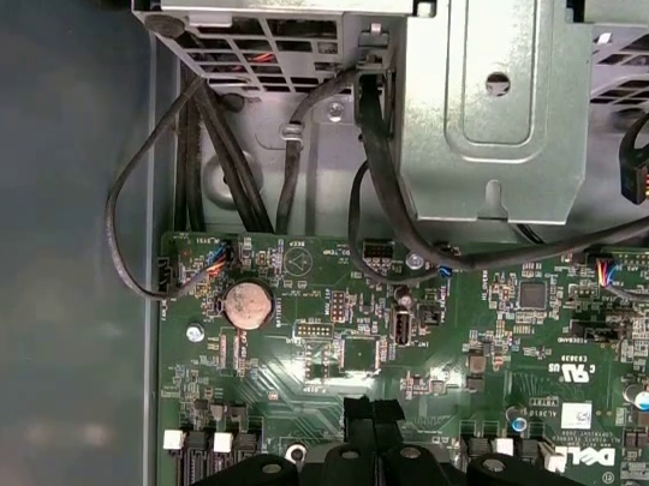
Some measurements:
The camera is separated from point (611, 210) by 8.3 in.
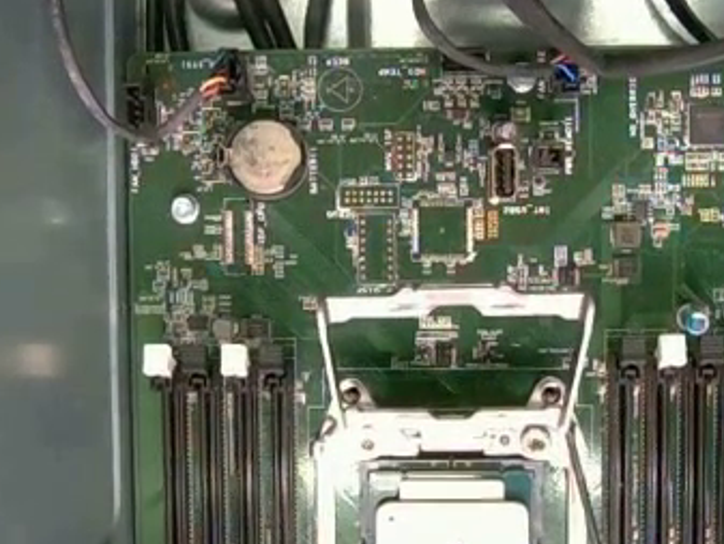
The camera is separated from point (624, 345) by 8.5 in.
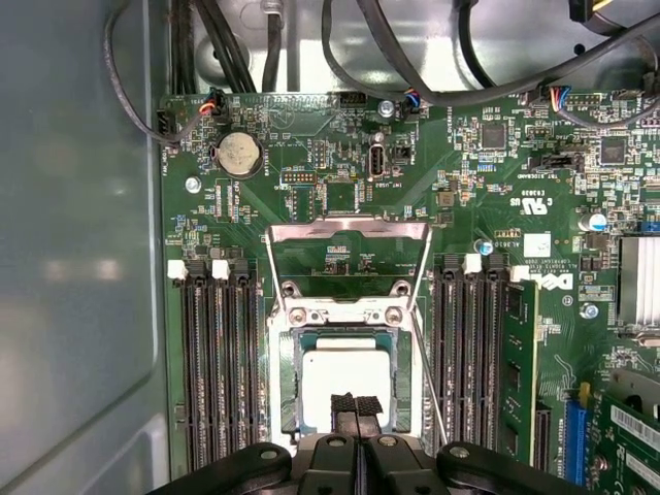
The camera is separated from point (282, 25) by 8.2 in.
